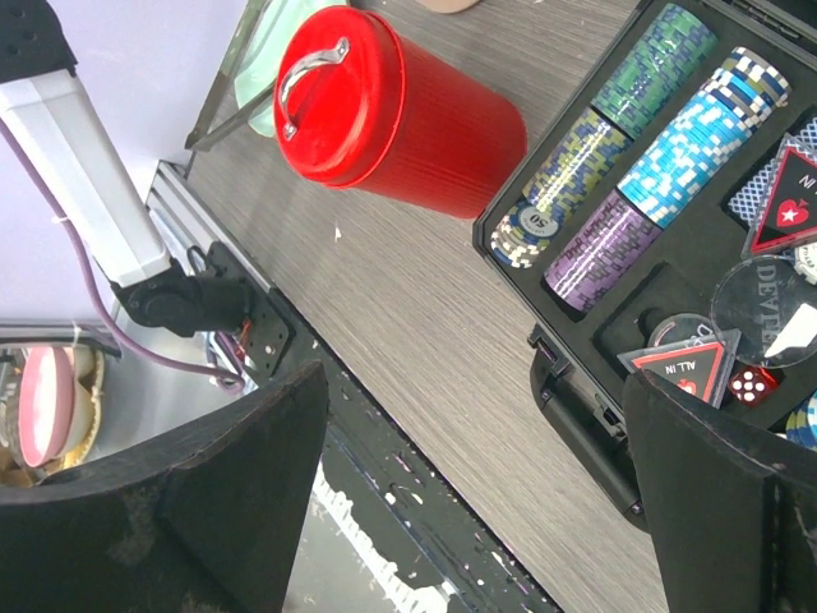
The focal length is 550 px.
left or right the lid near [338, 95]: Left
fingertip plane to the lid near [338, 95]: 0.227 m
